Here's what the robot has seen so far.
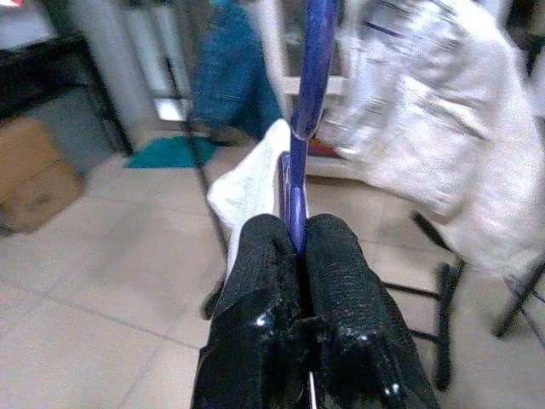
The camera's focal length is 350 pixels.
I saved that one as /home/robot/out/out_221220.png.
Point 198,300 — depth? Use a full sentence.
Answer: Measured from the camera, point 198,300 is 1.066 meters away.
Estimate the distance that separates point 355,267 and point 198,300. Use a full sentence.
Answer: As the crow flies, point 355,267 to point 198,300 is 1.067 meters.
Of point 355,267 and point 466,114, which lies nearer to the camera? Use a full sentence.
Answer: Looking at point 355,267 and point 466,114, what sits nearer the lens is point 355,267.
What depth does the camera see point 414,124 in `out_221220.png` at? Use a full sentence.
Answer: Measured from the camera, point 414,124 in `out_221220.png` is 0.578 meters away.
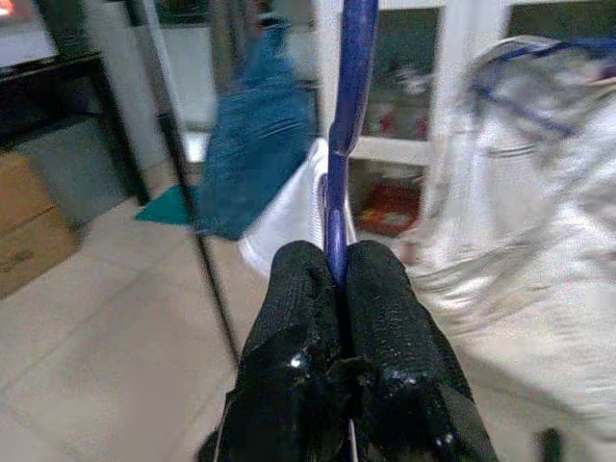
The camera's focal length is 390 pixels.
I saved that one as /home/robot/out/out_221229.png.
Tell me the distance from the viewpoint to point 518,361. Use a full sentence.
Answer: Measured from the camera, point 518,361 is 0.414 meters away.
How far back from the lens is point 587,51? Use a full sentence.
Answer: From the lens, point 587,51 is about 0.349 meters away.
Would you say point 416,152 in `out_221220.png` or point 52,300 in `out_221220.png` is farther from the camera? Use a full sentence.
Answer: Of the pair point 416,152 in `out_221220.png` and point 52,300 in `out_221220.png`, the one farther out is point 52,300 in `out_221220.png`.
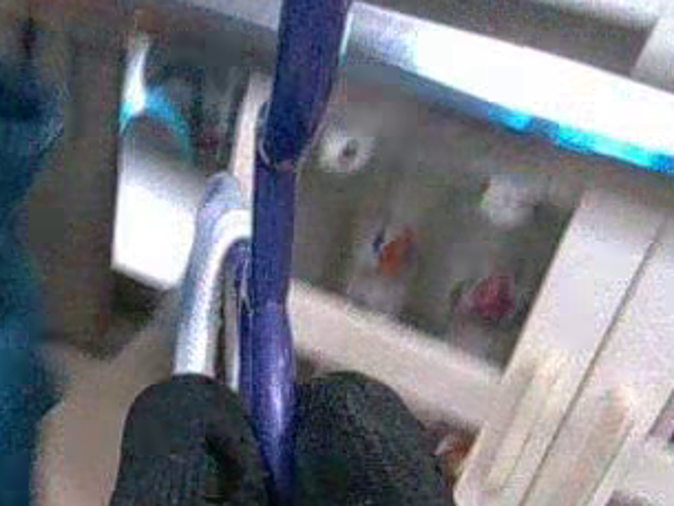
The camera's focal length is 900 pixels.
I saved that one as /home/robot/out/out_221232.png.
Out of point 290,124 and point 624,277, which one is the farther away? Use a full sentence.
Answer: Of the two, point 290,124 and point 624,277, the farther is point 624,277.
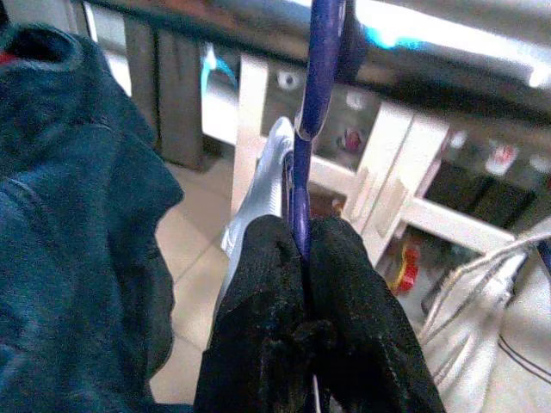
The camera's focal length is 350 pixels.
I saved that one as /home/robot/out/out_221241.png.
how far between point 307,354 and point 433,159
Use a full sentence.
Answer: The direct distance between point 307,354 and point 433,159 works out to 0.632 meters.
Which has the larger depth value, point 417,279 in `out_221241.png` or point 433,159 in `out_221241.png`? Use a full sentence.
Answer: Looking at point 417,279 in `out_221241.png` and point 433,159 in `out_221241.png`, the one further back is point 417,279 in `out_221241.png`.
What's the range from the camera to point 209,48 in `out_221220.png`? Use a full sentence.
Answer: From the lens, point 209,48 in `out_221220.png` is about 0.596 meters away.
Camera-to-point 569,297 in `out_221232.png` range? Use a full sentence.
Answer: Point 569,297 in `out_221232.png` is at a depth of 0.691 meters.
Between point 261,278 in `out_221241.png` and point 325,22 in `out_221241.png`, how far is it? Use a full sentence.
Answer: The estimated distance from point 261,278 in `out_221241.png` to point 325,22 in `out_221241.png` is 0.051 meters.
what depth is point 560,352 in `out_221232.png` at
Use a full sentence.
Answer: From the lens, point 560,352 in `out_221232.png` is about 0.709 meters away.
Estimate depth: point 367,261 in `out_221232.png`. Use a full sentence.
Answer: The image puts point 367,261 in `out_221232.png` at a depth of 0.887 meters.
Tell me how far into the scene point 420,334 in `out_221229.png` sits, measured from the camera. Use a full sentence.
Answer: Measured from the camera, point 420,334 in `out_221229.png` is 0.064 meters away.
